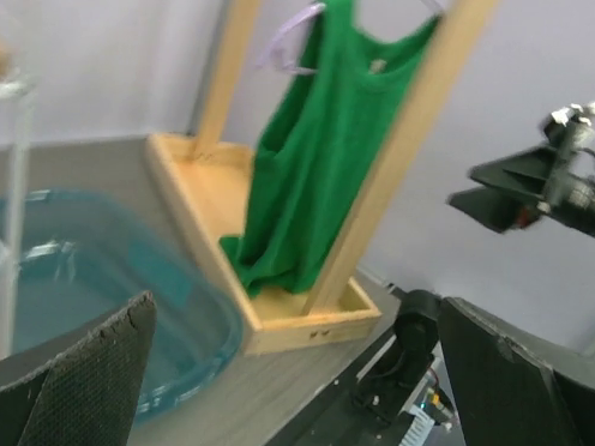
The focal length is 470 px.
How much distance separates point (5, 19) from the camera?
169 millimetres

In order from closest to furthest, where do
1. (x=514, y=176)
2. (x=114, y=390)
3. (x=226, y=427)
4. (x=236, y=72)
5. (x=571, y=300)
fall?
(x=114, y=390) → (x=514, y=176) → (x=226, y=427) → (x=571, y=300) → (x=236, y=72)

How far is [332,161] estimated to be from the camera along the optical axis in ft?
2.02

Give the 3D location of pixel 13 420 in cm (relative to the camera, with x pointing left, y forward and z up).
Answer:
(4.6, 7.5, -3.2)

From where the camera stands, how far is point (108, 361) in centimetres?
11.2

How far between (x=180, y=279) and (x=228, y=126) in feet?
2.11

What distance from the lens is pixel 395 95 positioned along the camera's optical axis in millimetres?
632

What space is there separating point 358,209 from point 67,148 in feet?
2.10

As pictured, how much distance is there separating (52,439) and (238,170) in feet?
3.44

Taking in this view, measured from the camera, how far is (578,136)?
50.0cm

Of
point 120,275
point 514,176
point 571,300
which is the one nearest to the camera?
point 514,176

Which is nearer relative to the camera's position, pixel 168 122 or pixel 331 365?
pixel 331 365

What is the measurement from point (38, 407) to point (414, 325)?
592mm

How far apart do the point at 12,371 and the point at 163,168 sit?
87.9 cm

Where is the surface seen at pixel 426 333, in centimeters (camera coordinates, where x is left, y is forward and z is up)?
(-17.3, 62.3, -14.9)

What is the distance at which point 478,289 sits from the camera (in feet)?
3.06

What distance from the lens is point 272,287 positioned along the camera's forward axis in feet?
2.59

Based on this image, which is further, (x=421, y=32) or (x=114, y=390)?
(x=421, y=32)

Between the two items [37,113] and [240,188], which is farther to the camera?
[240,188]

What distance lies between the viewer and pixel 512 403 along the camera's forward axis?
0.320ft

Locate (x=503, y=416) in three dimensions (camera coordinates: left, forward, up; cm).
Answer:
(-4.6, 10.2, -4.3)

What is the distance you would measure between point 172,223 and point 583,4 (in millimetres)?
768

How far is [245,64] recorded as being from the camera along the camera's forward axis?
113.1 centimetres
